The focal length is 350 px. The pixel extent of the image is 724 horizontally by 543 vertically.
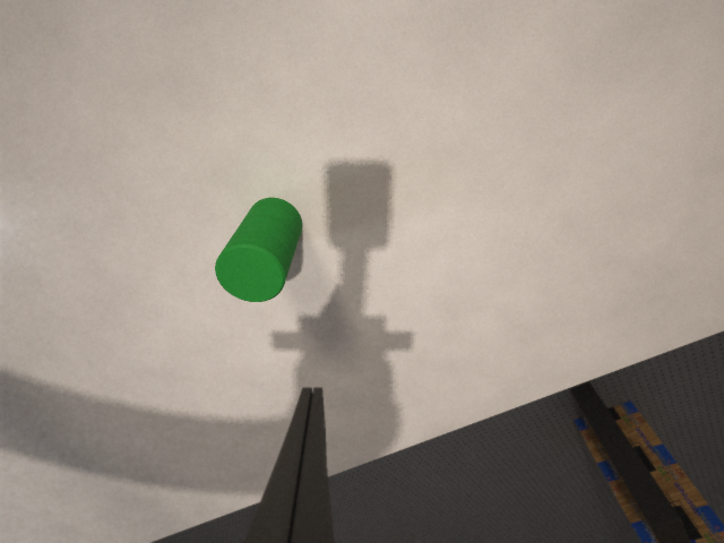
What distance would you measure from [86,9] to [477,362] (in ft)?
1.023

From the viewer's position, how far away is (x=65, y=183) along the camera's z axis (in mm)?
200

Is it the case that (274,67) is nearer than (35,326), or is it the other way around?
(274,67)

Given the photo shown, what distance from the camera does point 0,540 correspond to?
1.533 ft

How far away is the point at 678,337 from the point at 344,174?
0.910 ft

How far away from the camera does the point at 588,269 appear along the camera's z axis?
231 millimetres

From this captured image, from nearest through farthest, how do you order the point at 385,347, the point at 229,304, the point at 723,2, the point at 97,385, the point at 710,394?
the point at 723,2 → the point at 229,304 → the point at 385,347 → the point at 97,385 → the point at 710,394

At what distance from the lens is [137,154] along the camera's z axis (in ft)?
0.627

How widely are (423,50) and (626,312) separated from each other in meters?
0.226

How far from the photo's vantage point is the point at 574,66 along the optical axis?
16.8 centimetres

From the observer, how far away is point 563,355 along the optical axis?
10.84 inches

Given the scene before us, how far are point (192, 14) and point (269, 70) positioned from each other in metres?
0.038

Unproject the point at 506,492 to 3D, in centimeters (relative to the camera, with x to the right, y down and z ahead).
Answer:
(88.9, 136.3, 216.4)

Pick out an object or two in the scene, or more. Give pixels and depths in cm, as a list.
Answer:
- cylinder (260, 251): 15.7 cm

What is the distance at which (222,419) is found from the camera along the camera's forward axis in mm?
321

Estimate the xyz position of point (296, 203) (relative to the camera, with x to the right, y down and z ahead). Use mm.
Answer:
(-38, -40, 206)

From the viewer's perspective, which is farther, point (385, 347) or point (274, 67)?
point (385, 347)

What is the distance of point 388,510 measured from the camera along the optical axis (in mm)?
2298
